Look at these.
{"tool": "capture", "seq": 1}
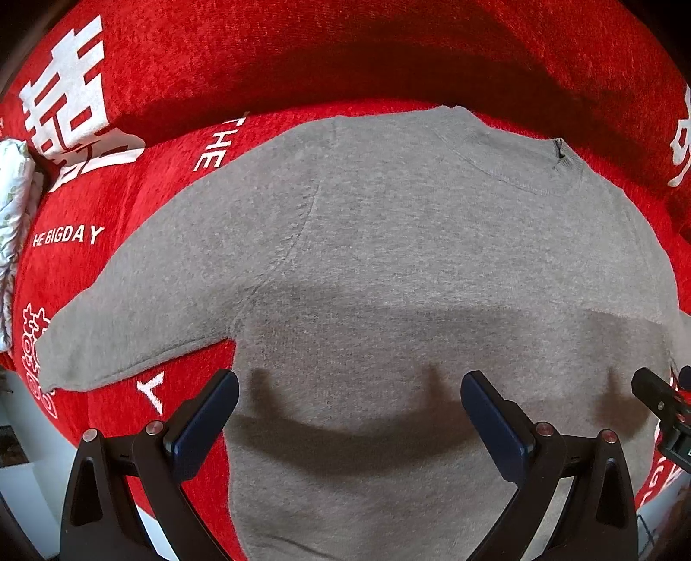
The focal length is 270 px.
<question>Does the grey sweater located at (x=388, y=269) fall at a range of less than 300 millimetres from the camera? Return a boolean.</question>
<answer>true</answer>
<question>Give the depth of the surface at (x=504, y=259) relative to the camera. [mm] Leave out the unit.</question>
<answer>133</answer>
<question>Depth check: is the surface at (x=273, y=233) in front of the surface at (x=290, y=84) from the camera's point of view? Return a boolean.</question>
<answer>true</answer>
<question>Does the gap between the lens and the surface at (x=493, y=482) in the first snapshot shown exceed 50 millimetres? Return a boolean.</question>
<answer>true</answer>
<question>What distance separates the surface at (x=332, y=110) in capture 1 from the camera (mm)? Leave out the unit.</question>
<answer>180</answer>
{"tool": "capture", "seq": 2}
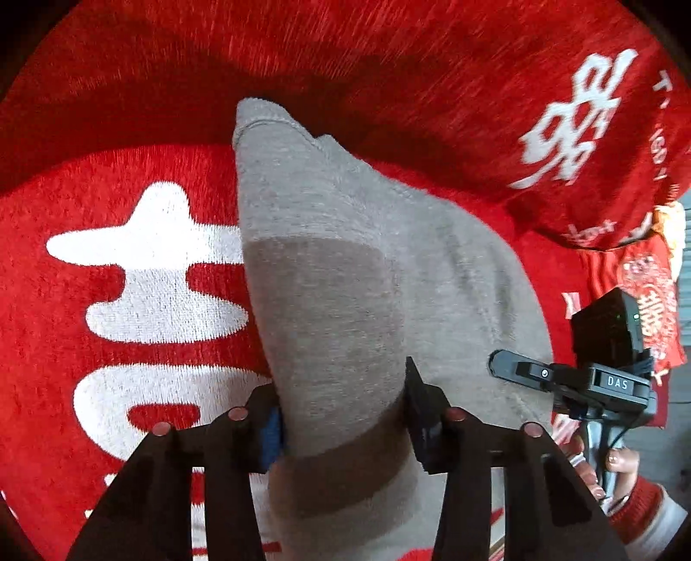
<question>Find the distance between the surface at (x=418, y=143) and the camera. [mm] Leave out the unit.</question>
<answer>161</answer>
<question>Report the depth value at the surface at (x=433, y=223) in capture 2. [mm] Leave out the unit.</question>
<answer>193</answer>
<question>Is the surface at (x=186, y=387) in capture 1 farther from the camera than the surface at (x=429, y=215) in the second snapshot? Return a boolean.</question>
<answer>false</answer>
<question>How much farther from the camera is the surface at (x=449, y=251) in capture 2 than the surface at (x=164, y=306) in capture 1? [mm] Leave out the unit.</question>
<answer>58</answer>
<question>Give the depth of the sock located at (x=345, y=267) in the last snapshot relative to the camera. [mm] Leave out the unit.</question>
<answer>99</answer>
